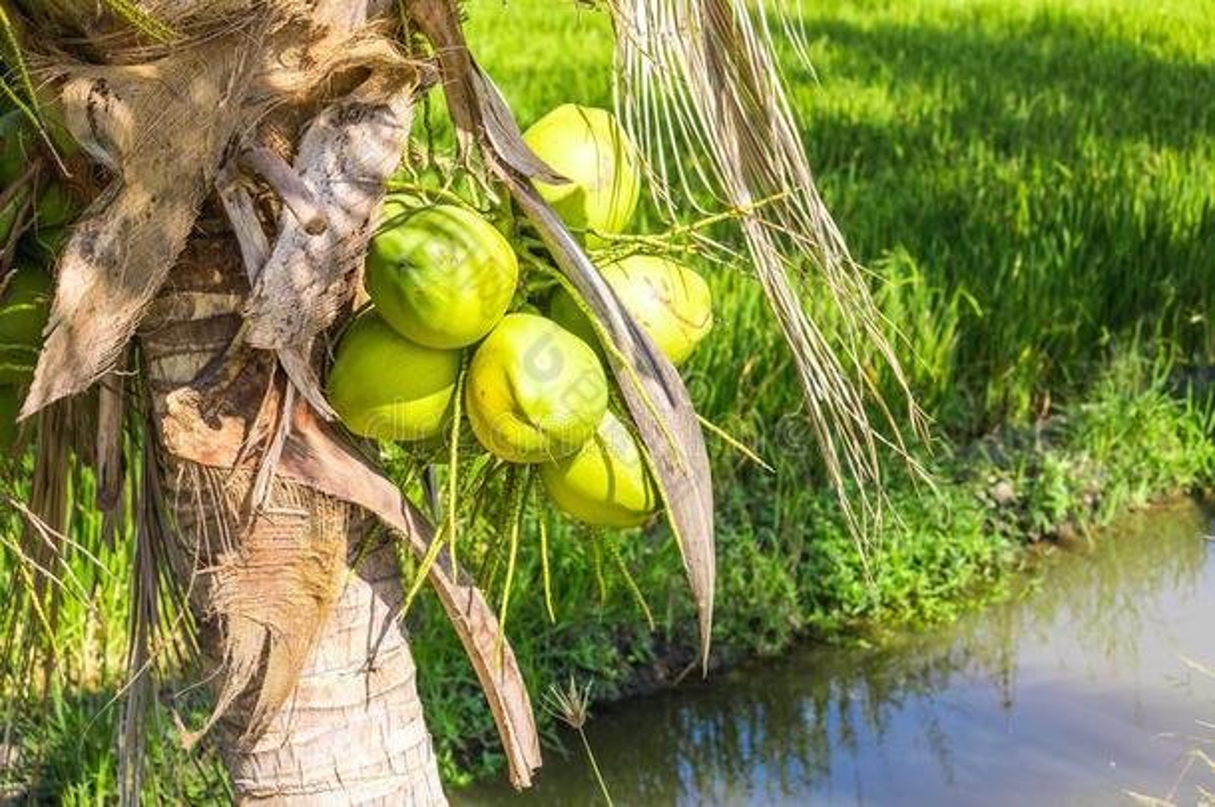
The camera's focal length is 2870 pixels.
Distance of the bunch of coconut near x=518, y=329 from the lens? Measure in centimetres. 328.1 cm or so.
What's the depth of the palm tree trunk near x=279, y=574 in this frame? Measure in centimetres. Around 335.4 cm.
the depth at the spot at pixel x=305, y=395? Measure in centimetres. It's roughly 325.0 cm from the lens.
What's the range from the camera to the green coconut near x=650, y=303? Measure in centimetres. Around 344.6 cm.
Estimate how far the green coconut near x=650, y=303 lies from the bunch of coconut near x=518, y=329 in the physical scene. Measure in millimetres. About 227 mm, straight-line.
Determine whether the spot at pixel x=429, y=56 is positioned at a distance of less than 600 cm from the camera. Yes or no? yes
